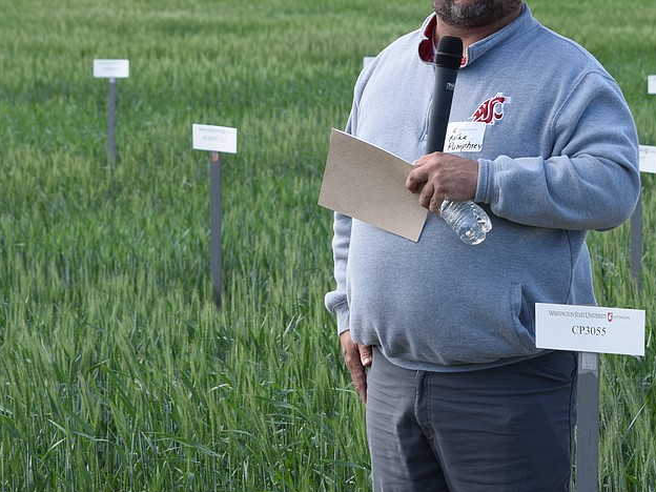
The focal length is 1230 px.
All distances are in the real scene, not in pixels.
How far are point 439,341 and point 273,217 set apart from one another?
415 cm

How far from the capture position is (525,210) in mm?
2173

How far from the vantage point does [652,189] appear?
7.11 metres

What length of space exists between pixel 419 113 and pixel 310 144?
6464 millimetres

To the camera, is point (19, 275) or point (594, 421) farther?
point (19, 275)

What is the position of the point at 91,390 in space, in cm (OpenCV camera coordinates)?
(-71, 43, 368)

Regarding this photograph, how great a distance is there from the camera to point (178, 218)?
642 centimetres

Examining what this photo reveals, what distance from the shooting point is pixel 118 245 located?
569cm

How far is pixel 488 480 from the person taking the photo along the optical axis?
2.33m

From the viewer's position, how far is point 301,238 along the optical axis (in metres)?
5.92

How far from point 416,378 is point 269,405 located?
126 cm

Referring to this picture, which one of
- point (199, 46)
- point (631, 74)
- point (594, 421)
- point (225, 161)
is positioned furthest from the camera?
point (199, 46)

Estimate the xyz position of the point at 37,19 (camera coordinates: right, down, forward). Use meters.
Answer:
(-5.38, -4.19, 22.44)

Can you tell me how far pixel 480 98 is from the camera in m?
2.29

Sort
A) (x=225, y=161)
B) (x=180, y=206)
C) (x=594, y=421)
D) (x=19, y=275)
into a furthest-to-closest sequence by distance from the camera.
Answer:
(x=225, y=161)
(x=180, y=206)
(x=19, y=275)
(x=594, y=421)

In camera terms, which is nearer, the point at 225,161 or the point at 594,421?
the point at 594,421

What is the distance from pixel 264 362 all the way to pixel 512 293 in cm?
188

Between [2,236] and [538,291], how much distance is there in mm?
4178

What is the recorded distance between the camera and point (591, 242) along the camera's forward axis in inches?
233

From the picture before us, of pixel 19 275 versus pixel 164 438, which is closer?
pixel 164 438

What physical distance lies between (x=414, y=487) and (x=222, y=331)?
2.01m

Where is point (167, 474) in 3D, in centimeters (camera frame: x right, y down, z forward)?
(-41, 58, 317)

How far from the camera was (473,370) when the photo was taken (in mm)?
2332
